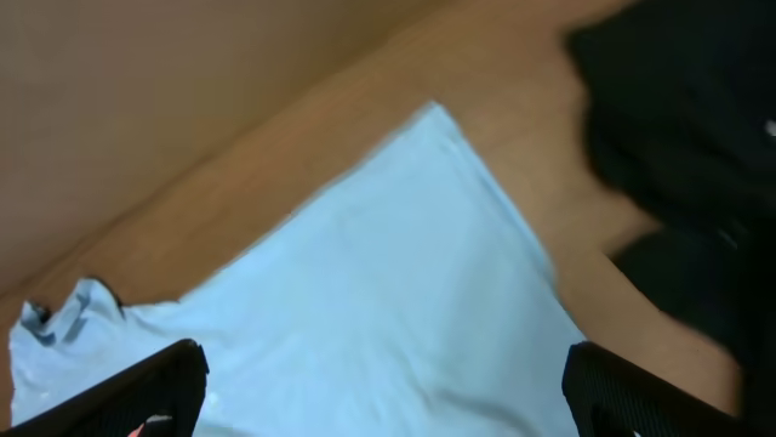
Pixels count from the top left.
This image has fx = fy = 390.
How far past the fingertips, in the pointing direction, is the black garment seen at column 667, row 84? In centimetres, please. 30.5 centimetres or so.
What is the vertical displacement of the black garment seen at column 667, row 84 from the gripper axis in the gripper's frame? In centimetres, please. Estimate: 3.4 centimetres up.
Is the target, the black garment seen at column 667, row 84, left or right of where the fingers are? It's right for the black garment seen at column 667, row 84.
